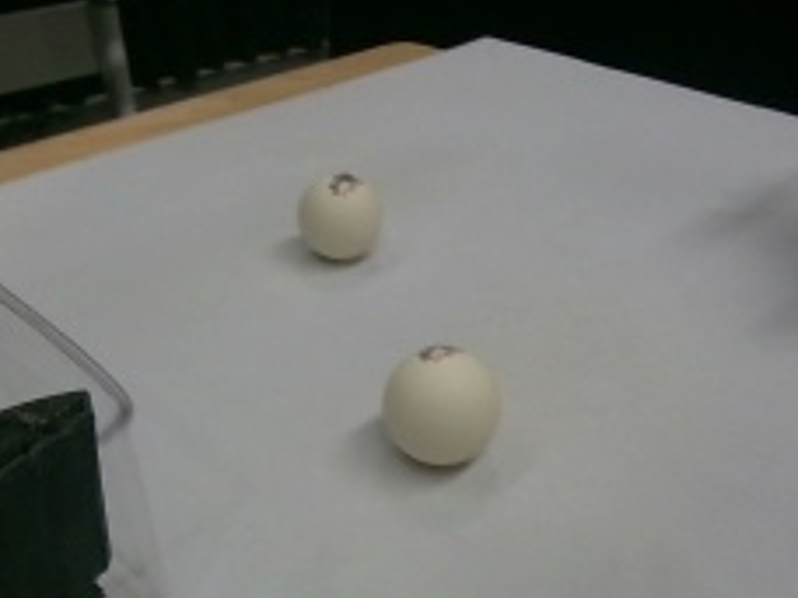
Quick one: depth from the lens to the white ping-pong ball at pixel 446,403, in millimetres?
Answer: About 245 mm.
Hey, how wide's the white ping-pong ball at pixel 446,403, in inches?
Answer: About 1.5 in.
